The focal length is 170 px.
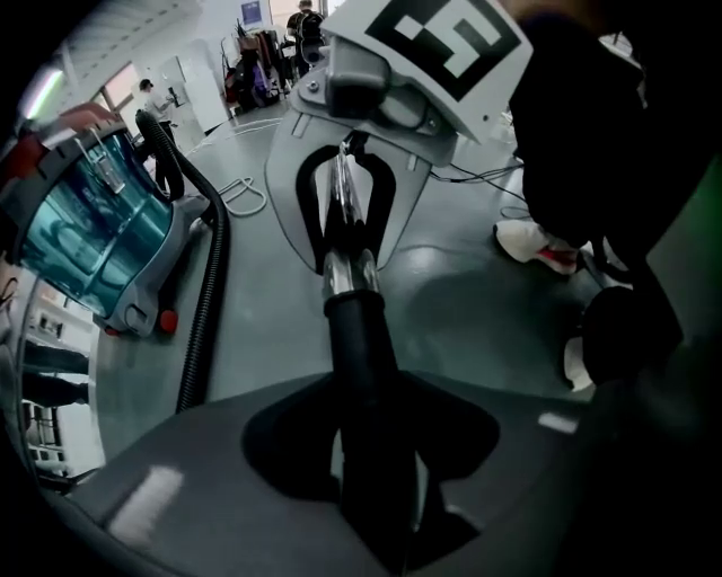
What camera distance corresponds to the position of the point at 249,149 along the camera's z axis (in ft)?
2.01

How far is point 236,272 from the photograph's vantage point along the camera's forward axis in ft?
0.94

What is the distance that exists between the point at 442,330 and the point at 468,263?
0.15 metres

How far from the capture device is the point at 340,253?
0.373 ft

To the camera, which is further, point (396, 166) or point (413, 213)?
point (413, 213)

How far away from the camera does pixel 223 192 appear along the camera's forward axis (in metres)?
0.43

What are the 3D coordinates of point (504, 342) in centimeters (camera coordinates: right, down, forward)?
(22.9, 9.0, 22.7)

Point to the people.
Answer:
[150,99]

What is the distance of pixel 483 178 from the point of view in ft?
1.48

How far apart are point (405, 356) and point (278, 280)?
242 mm

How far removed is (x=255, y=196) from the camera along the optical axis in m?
0.40

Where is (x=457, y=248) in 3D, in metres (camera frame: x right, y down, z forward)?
(0.183, -0.078, 0.311)

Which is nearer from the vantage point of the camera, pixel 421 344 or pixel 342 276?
pixel 342 276

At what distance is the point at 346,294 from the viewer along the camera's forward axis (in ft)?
0.34

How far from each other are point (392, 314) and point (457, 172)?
0.53 meters

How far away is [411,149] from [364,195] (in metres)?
0.32

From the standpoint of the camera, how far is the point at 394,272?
0.28 meters

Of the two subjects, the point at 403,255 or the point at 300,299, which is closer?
the point at 300,299
